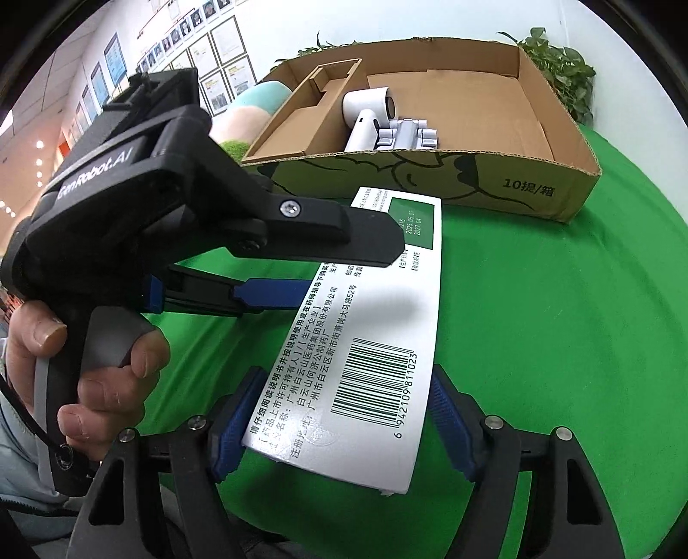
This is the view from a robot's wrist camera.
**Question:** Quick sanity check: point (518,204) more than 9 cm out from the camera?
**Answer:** Yes

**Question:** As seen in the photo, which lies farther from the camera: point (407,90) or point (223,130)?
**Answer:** point (407,90)

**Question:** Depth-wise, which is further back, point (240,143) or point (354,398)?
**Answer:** point (240,143)

